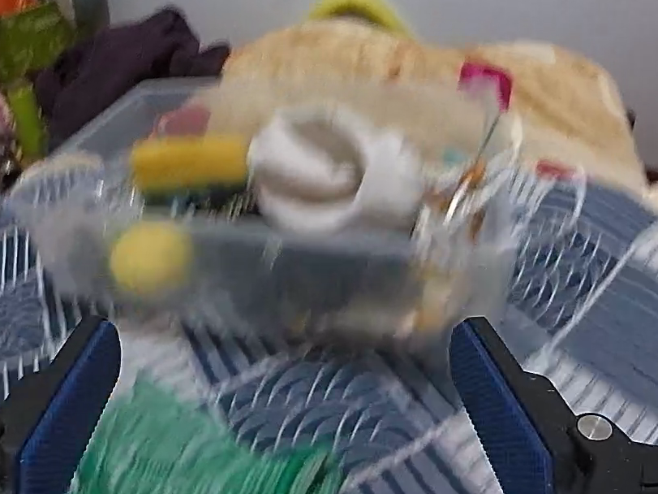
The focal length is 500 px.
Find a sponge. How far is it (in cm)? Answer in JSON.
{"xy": [172, 162], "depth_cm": 26.9}
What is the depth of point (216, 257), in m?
0.212
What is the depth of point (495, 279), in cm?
16.8
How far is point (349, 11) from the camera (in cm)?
147.5
